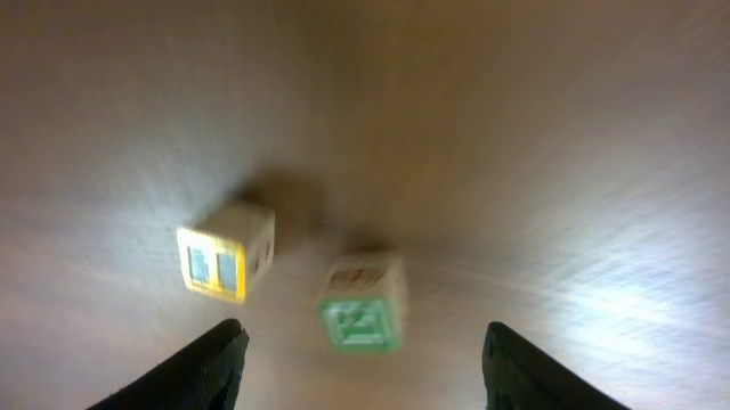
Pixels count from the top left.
Q: If the hand keeps moving straight where it points, how far until the fingertips are level with the green block? (Unit: centimeters)
A: approx. 4.6 cm
Q: Is the green block within 1.4 cm of the gripper's line of approach?
A: nope
